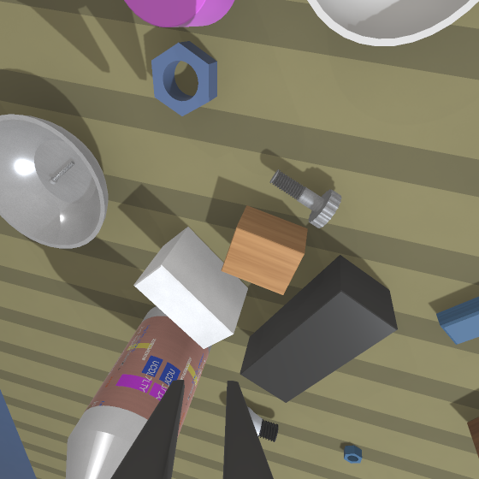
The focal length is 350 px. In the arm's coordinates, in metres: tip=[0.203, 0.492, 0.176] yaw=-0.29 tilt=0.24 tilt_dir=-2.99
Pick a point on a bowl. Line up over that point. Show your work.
Bowl: pixel (33, 192)
Going straight down, the gripper lands at: (256, 240)
Gap right in the picture ~ -0.174 m
Gap up in the picture ~ 0.001 m
Picture right, in the arm's axes = (cos(yaw), sin(yaw)) = (cos(-0.29), sin(-0.29)) = (0.958, -0.286)
Picture up, in the arm's axes = (-sin(yaw), cos(yaw)) = (0.286, 0.958)
Move = gap right * picture right + gap up * picture up = -0.174 * (0.958, -0.286) + 0.001 * (0.286, 0.958) = (-0.166, 0.051) m
Goal = tip + move = (0.203, 0.492) + (-0.166, 0.051) = (0.037, 0.543) m
Distance to move = sqrt((-0.166)**2 + 0.051**2) = 0.174 m
Lined up before moving (within 0.02 m)? 0.174 >= 0.02, so no
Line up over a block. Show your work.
Block: pixel (265, 250)
Going straight down, the gripper lands at: (256, 240)
Gap right in the picture ~ 0.006 m
Gap up in the picture ~ -0.006 m
Picture right, in the arm's axes = (cos(yaw), sin(yaw)) = (cos(-0.29), sin(-0.29)) = (0.958, -0.286)
Picture up, in the arm's axes = (-sin(yaw), cos(yaw)) = (0.286, 0.958)
Move = gap right * picture right + gap up * picture up = 0.006 * (0.958, -0.286) + (-0.006) * (0.286, 0.958) = (0.004, -0.007) m
Goal = tip + move = (0.203, 0.492) + (0.004, -0.007) = (0.207, 0.485) m
Distance to move = sqrt(0.004**2 + (-0.007)**2) = 0.008 m
Lined up before moving (within 0.02 m)? 0.008 < 0.02, so yes
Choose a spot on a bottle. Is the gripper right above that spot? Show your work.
Bottle: pixel (133, 395)
Going straight down, the gripper lands at: (256, 240)
Gap right in the picture ~ -0.067 m
Gap up in the picture ~ -0.097 m
Picture right, in the arm's axes = (cos(yaw), sin(yaw)) = (cos(-0.29), sin(-0.29)) = (0.958, -0.286)
Picture up, in the arm's axes = (-sin(yaw), cos(yaw)) = (0.286, 0.958)
Move = gap right * picture right + gap up * picture up = -0.067 * (0.958, -0.286) + (-0.097) * (0.286, 0.958) = (-0.092, -0.074) m
Goal = tip + move = (0.203, 0.492) + (-0.092, -0.074) = (0.111, 0.418) m
Distance to move = sqrt((-0.092)**2 + (-0.074)**2) = 0.118 m
Lined up (within 0.02 m)? 0.118 >= 0.02, so no
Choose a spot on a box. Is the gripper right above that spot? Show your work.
Box: pixel (193, 289)
Going straight down, the gripper lands at: (256, 240)
Gap right in the picture ~ -0.038 m
Gap up in the picture ~ -0.035 m
Picture right, in the arm's axes = (cos(yaw), sin(yaw)) = (cos(-0.29), sin(-0.29)) = (0.958, -0.286)
Picture up, in the arm's axes = (-sin(yaw), cos(yaw)) = (0.286, 0.958)
Move = gap right * picture right + gap up * picture up = -0.038 * (0.958, -0.286) + (-0.035) * (0.286, 0.958) = (-0.046, -0.023) m
Goal = tip + move = (0.203, 0.492) + (-0.046, -0.023) = (0.157, 0.469) m
Distance to move = sqrt((-0.046)**2 + (-0.023)**2) = 0.051 m
Lined up (within 0.02 m)? 0.051 >= 0.02, so no
